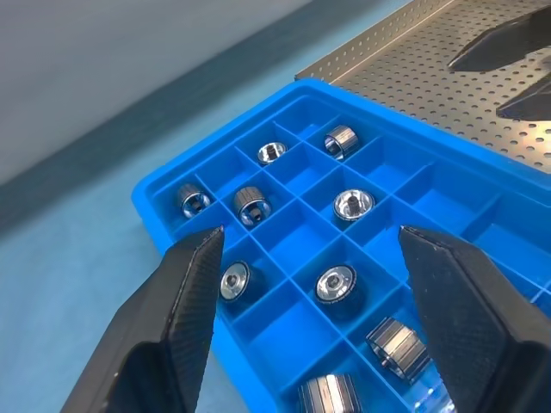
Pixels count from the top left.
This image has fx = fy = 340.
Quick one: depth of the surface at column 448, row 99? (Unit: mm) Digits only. 383
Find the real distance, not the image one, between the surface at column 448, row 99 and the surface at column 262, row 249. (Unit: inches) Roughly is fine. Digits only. 11
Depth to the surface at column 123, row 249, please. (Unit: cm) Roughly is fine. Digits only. 37
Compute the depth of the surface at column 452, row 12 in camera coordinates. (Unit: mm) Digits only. 499
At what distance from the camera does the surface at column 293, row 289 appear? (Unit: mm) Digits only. 248
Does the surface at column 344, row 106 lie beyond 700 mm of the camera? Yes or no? no
